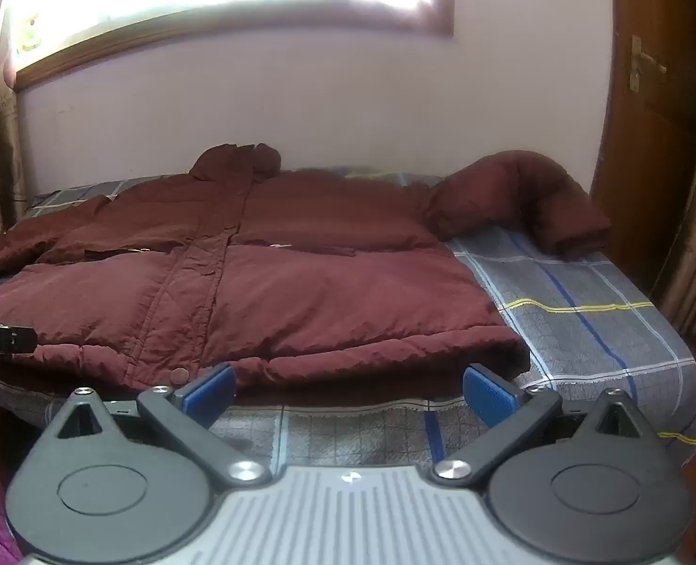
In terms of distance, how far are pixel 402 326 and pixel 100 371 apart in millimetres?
217

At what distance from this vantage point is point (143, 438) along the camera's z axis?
0.076 metres

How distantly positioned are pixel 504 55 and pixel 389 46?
274 mm

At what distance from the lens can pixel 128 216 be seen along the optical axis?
0.444 m

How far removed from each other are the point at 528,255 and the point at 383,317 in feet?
0.936

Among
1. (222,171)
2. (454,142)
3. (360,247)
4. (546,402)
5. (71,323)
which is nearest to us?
(546,402)

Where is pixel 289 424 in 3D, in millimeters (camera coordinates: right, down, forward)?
(-39, 94, 218)

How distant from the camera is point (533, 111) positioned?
0.696 metres

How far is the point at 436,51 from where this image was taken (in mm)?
616

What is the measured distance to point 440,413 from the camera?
22.4 centimetres

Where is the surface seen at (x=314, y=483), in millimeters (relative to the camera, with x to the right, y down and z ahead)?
(-6, 34, 52)

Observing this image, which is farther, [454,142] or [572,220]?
[454,142]

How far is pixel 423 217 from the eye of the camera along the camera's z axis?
45.6 centimetres

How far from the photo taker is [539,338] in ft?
0.943

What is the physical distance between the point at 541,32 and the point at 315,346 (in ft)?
2.939

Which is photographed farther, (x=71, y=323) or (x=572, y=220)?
(x=572, y=220)

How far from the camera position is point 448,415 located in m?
0.222

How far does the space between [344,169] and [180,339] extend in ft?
1.798

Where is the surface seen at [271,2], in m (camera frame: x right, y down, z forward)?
(-0.154, -0.566, 0.532)

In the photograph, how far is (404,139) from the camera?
708 mm

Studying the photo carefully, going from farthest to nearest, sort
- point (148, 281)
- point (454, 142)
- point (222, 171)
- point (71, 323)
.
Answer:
point (454, 142), point (222, 171), point (148, 281), point (71, 323)

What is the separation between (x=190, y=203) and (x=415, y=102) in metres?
0.495

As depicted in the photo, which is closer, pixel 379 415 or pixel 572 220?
pixel 379 415
